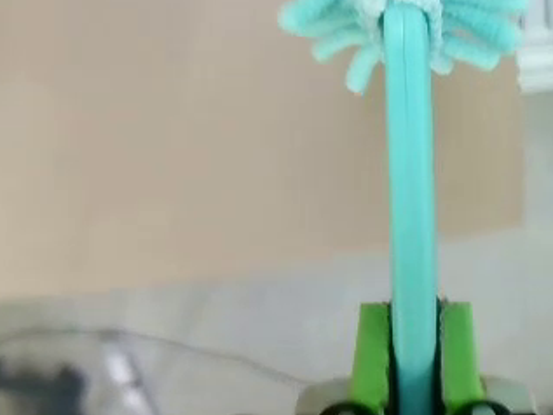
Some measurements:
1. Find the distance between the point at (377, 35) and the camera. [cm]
13.0
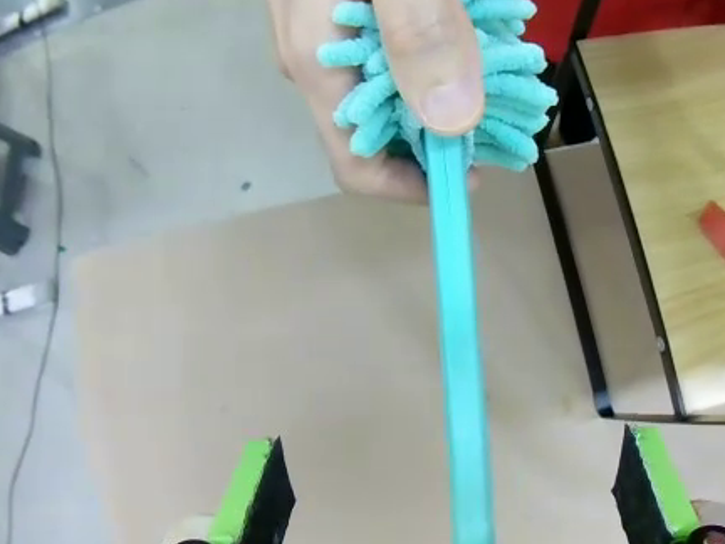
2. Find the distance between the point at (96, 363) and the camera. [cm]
45.8
